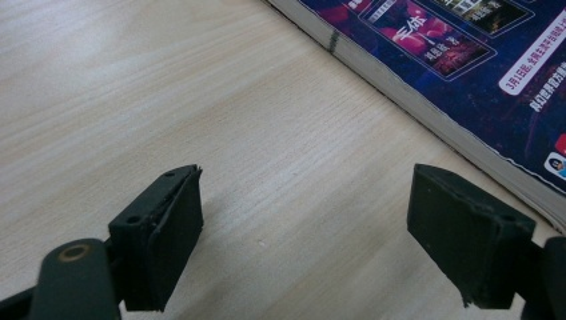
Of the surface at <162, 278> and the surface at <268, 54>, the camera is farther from the surface at <268, 54>.
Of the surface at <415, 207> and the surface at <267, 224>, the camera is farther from the surface at <267, 224>.
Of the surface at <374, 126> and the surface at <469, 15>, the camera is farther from the surface at <469, 15>.
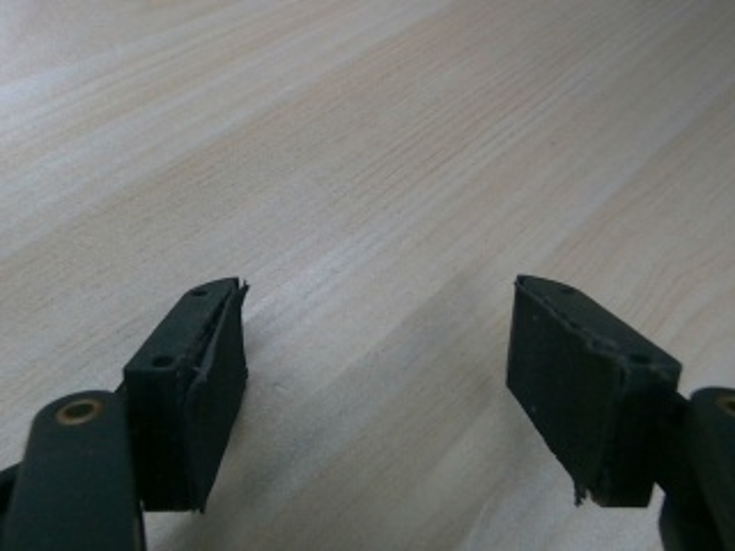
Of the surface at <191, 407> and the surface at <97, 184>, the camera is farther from the surface at <97, 184>.
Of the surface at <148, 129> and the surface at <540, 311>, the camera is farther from the surface at <148, 129>.
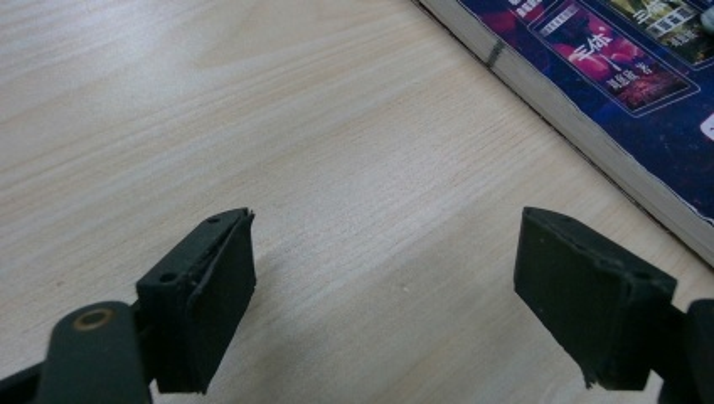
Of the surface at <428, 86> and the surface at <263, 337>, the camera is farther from the surface at <428, 86>.
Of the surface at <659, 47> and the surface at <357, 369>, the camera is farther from the surface at <659, 47>.
